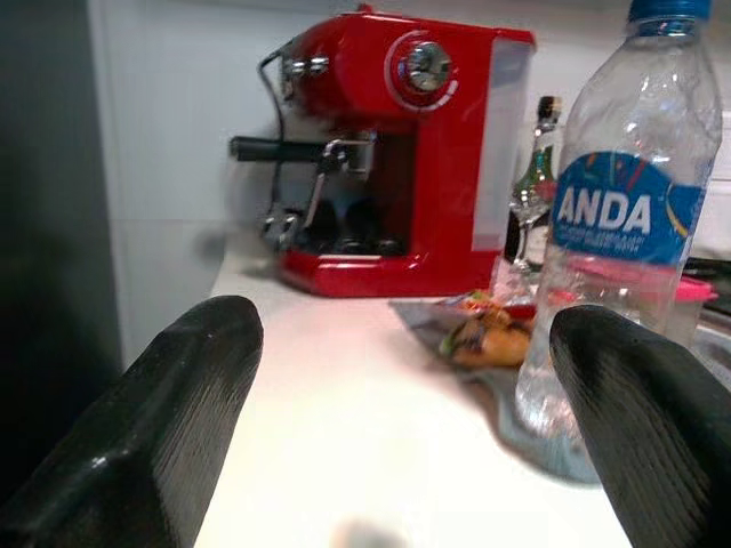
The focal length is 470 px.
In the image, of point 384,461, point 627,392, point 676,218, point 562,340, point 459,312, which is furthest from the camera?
point 459,312

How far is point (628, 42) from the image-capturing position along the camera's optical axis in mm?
198

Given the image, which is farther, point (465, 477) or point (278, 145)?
point (278, 145)

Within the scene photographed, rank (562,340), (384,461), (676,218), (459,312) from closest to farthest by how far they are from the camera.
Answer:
(562,340)
(676,218)
(384,461)
(459,312)

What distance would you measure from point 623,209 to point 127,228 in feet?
1.954

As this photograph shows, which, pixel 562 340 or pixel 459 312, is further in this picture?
pixel 459 312

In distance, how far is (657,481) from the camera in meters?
0.067

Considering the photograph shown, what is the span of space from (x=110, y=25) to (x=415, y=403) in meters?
0.575

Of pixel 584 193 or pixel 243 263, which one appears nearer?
pixel 584 193

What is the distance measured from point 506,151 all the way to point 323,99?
19.8cm

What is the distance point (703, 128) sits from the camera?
18.5cm

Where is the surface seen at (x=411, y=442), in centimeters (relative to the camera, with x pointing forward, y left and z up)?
(24.1, -2.3, -8.6)

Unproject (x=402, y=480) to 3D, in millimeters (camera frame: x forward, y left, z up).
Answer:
(213, -16, -94)

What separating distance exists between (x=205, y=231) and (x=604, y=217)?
54.4cm

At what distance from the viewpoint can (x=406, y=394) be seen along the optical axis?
0.288 m

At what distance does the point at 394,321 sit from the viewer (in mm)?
416

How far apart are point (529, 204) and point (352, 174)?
247mm

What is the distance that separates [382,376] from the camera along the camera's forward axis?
1.024ft

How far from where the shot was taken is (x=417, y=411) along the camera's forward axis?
270mm

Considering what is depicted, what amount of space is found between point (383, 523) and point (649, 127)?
194mm

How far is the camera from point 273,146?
0.514 meters

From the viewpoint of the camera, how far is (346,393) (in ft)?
0.950

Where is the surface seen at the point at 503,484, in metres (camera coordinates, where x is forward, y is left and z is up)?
(0.212, -0.062, -0.096)
